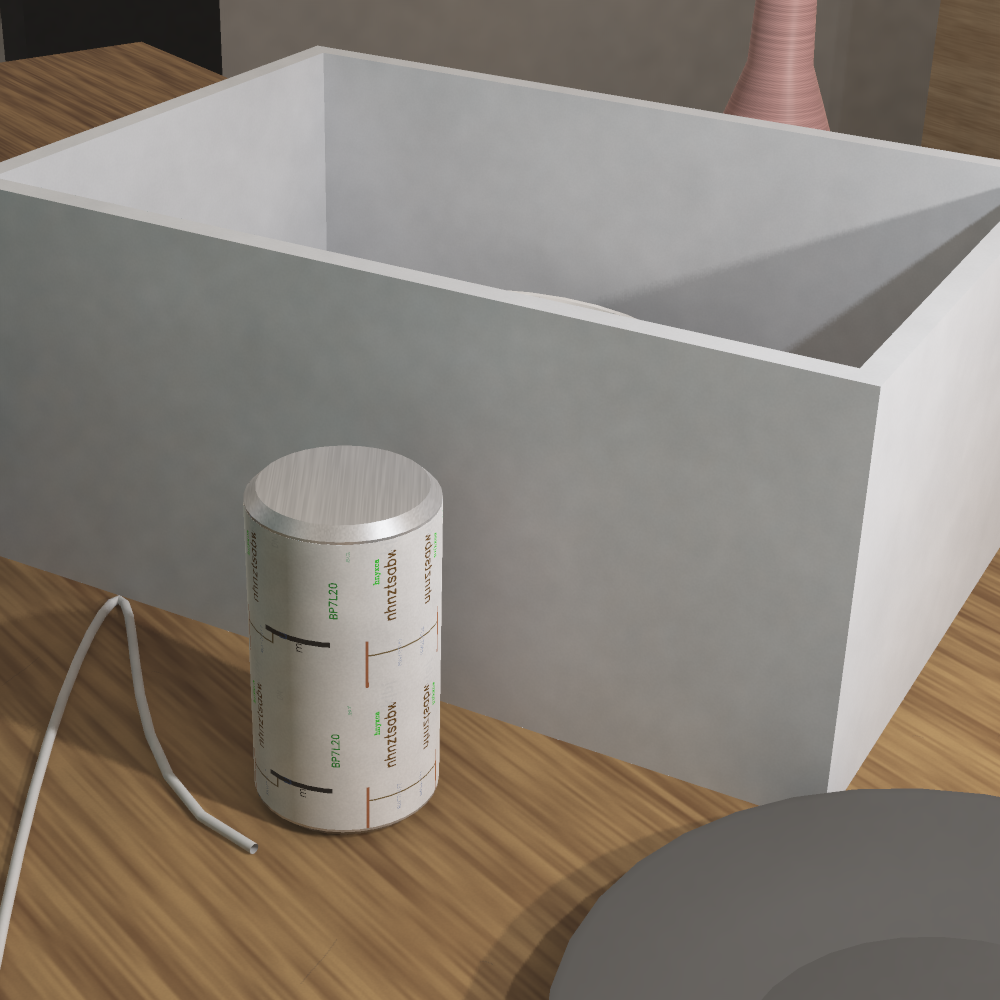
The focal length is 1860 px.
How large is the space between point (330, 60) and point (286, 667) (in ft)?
1.363

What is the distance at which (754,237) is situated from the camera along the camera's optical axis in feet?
2.806

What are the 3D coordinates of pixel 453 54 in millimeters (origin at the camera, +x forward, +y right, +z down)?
(3710, -93, -888)

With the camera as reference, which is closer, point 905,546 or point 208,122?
point 905,546

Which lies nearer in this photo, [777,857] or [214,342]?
[777,857]

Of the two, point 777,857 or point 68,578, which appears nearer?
point 777,857

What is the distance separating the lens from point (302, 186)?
37.02 inches

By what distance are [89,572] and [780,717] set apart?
1.016 ft

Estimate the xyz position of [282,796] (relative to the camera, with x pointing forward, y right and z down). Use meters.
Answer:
(0.643, -0.075, 0.102)

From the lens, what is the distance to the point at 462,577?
0.692 meters

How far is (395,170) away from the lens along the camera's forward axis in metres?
0.935

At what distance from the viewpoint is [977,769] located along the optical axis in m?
0.691

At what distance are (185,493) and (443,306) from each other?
0.516 ft

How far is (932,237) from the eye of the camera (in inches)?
32.07

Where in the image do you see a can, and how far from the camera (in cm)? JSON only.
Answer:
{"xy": [344, 636], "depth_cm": 60.5}

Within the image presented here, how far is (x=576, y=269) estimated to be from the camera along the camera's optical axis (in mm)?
908

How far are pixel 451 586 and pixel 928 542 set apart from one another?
0.181 m

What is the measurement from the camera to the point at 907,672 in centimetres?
72.7
